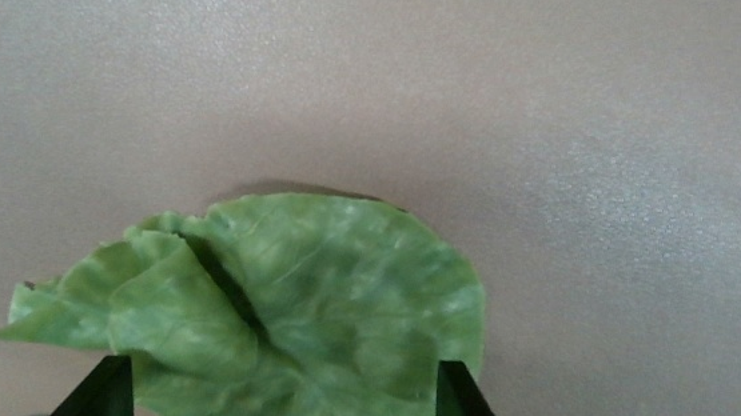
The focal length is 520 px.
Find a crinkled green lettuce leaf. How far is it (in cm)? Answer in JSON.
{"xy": [285, 323], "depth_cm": 15.8}
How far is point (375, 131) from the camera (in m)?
0.151
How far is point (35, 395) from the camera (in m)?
0.174
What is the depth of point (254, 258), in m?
0.153
